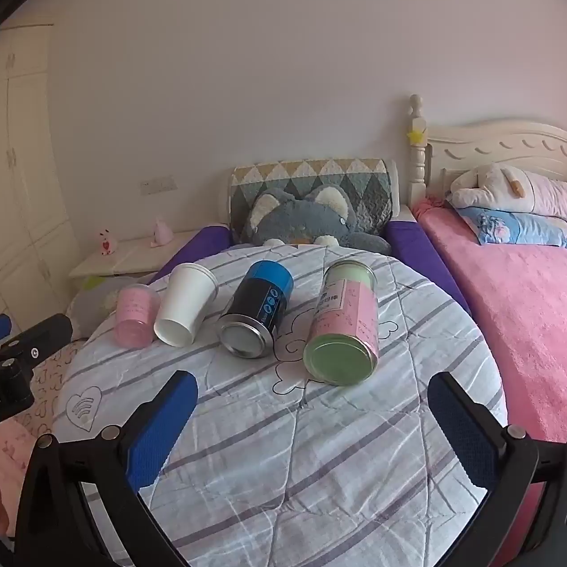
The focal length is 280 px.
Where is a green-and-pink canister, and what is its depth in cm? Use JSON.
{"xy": [342, 343], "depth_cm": 22.1}
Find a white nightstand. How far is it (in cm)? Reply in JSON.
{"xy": [133, 257], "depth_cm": 119.8}
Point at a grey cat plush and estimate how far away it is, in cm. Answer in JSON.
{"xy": [280, 218], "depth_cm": 94.6}
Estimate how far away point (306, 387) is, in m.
0.25
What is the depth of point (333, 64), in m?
0.86
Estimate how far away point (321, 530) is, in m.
0.14
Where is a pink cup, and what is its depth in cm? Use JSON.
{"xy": [138, 303], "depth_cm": 30.3}
